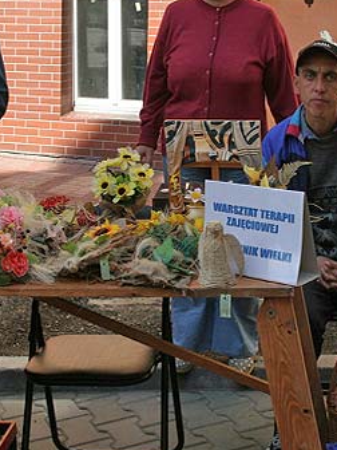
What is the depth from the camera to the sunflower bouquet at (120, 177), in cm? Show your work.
Edge pixels: (93, 175), (154, 175)
Physical span parallel to the image plane ~ 19.9 cm
Span in pixels = 154 - 93 = 61 px
Focal length ~ 1180 px
Depth = focal length * physical span / span in pixels = 1180 * 19.9 / 61 = 385.0 cm
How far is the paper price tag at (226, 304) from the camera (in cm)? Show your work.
Edge pixels: (225, 294), (225, 318)
Physical span parallel to the image plane ~ 7.4 cm
Span in pixels = 318 - 294 = 24 px
Depth = focal length * physical span / span in pixels = 1180 * 7.4 / 24 = 363.8 cm
